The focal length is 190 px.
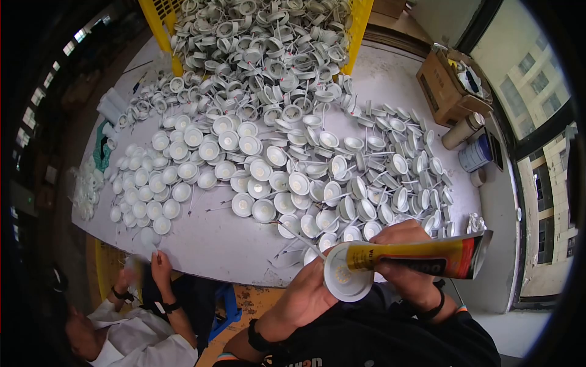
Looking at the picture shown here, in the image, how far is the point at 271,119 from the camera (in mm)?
654

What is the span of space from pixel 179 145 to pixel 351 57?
74.1 cm

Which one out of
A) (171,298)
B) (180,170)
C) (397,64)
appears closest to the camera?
(171,298)

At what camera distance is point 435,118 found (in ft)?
2.31

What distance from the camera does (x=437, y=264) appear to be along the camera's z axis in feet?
0.35

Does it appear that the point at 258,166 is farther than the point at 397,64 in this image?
No

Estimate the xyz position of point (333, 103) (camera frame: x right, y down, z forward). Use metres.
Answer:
(0.149, -0.312, 0.710)

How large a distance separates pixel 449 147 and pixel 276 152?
79.9 cm

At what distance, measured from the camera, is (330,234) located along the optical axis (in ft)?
1.73

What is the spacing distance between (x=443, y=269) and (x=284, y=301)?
0.19 m

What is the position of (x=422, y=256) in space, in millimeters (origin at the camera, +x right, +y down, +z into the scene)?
(100, 60, 116)

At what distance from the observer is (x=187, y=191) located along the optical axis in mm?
562

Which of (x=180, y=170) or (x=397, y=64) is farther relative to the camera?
(x=397, y=64)

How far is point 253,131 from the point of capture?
636 mm

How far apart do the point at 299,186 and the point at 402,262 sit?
0.43 metres

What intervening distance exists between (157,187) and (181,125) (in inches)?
10.75

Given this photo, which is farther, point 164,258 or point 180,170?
point 180,170

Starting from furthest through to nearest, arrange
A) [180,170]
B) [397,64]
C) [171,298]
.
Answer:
[397,64], [180,170], [171,298]

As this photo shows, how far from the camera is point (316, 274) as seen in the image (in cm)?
18.6

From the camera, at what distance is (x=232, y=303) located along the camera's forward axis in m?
0.93

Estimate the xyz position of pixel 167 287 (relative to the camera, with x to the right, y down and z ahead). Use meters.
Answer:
(-0.382, 0.314, 0.386)

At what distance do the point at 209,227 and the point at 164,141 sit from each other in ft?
1.27

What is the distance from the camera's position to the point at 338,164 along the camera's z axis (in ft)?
1.93
